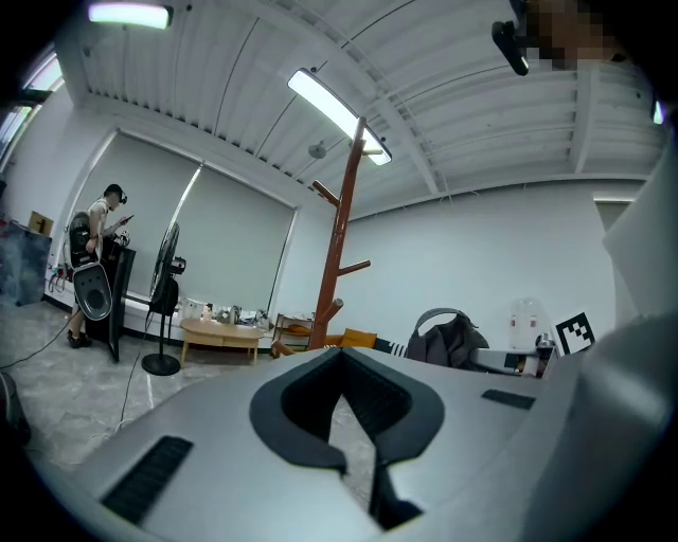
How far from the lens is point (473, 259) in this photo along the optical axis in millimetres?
1511

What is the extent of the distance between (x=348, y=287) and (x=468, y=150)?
102.13 inches

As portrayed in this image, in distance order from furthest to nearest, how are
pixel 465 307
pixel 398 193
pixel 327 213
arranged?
pixel 327 213 > pixel 398 193 > pixel 465 307

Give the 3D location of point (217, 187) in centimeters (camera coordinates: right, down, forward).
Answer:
(-180.9, -124.5, 189.5)

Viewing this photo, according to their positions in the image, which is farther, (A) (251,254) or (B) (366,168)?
(A) (251,254)

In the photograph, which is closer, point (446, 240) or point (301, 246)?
point (446, 240)

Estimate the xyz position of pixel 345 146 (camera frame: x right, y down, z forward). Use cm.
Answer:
(8.9, -153.7, 167.9)

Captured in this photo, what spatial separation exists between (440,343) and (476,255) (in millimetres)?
1907

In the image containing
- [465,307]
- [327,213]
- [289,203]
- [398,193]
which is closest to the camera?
[465,307]

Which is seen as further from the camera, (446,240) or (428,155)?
(446,240)

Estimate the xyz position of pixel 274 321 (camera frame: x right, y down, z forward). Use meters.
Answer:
(-0.998, 0.792, 2.343)

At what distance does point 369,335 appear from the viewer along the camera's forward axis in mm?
2134

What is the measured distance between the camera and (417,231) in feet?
6.987

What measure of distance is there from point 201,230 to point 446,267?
3274mm

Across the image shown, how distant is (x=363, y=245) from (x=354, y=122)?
194.1cm

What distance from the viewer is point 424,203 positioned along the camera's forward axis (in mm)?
2150

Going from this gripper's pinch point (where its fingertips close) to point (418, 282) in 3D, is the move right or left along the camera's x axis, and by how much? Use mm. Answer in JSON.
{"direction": "right", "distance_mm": 1030}

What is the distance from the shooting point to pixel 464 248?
1612mm

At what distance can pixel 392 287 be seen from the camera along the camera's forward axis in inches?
86.15

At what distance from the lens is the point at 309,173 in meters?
2.262

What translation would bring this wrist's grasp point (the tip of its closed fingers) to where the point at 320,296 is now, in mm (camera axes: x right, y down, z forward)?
(-48, 5, 239)

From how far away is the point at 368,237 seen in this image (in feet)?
9.090

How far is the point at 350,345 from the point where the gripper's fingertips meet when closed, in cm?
235.0

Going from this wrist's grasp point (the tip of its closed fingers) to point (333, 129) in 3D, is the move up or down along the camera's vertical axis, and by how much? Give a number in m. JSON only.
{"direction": "up", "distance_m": 1.664}

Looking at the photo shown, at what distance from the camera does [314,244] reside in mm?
2848

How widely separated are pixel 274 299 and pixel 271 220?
1.300 metres

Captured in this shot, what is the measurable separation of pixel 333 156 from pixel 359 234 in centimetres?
144.7
